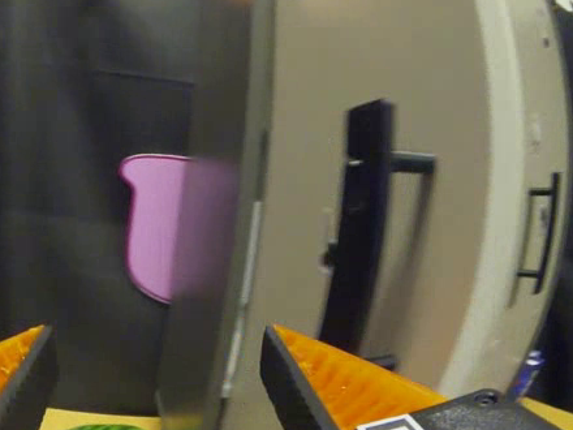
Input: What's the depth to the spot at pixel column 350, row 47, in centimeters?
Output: around 24.7 cm
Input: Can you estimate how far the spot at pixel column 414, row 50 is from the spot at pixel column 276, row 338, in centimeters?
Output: around 16.4 cm
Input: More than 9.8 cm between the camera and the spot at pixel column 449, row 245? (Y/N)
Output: Y
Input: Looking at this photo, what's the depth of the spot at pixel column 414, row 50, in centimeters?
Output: around 19.3 cm
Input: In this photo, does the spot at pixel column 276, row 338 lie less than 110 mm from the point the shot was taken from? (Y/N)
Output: N
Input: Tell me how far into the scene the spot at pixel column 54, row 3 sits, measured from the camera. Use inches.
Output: around 21.0 in
